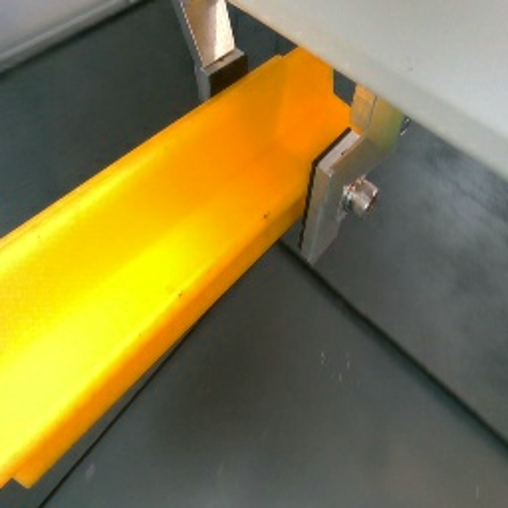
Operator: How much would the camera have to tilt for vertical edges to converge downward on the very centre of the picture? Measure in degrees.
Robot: 37
